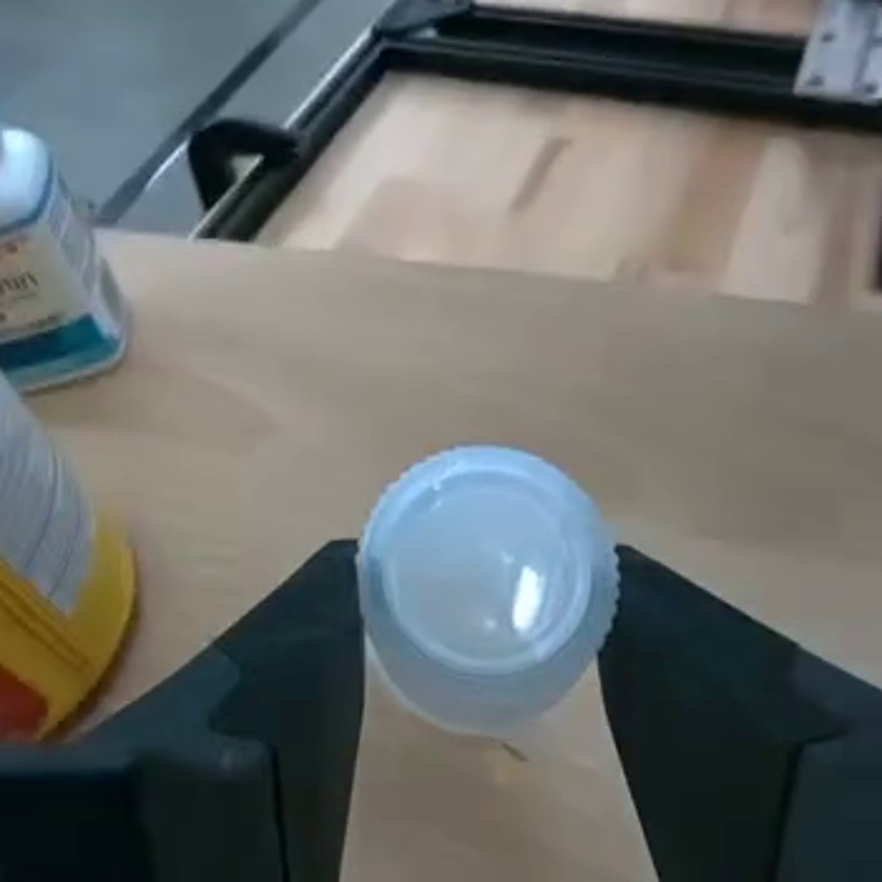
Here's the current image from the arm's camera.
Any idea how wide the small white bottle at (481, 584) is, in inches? 1.3 in
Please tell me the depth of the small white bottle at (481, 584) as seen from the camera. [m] 0.096 m
